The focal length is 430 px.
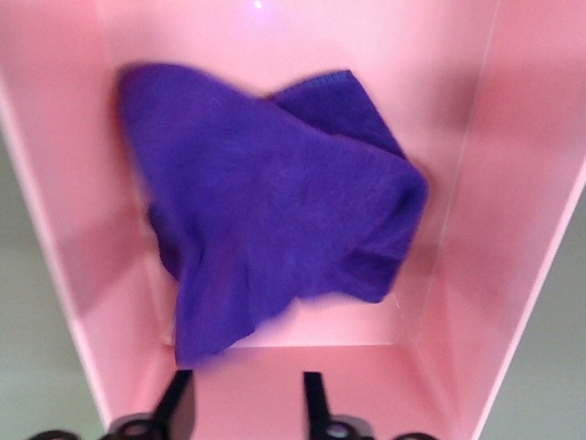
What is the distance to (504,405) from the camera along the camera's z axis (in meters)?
0.434

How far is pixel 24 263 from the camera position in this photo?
315mm

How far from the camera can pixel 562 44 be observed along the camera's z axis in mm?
208

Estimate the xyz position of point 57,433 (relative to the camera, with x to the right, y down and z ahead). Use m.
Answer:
(-0.062, 0.057, 0.108)

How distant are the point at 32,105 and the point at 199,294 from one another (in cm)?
16.5

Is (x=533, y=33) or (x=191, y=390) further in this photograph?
(x=533, y=33)

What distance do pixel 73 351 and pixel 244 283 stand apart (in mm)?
185

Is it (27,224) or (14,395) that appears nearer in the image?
(27,224)

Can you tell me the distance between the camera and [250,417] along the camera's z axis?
30.9 cm

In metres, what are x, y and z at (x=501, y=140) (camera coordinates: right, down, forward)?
(0.121, -0.046, 0.255)

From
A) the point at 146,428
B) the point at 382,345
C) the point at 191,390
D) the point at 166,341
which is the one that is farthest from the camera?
the point at 382,345

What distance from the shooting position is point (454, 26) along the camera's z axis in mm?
256

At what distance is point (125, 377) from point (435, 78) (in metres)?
0.277

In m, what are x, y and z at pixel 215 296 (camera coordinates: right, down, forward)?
(-0.055, 0.054, 0.299)

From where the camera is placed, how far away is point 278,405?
12.60 inches

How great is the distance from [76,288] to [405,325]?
0.265 m

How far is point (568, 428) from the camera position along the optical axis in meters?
0.459

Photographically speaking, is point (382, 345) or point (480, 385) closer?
point (480, 385)

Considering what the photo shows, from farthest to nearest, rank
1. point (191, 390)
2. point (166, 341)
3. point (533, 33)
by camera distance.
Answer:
point (166, 341), point (533, 33), point (191, 390)

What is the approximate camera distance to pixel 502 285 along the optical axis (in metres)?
0.254

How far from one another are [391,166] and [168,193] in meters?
0.143

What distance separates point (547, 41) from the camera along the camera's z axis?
217 millimetres

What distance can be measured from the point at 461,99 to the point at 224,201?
164mm
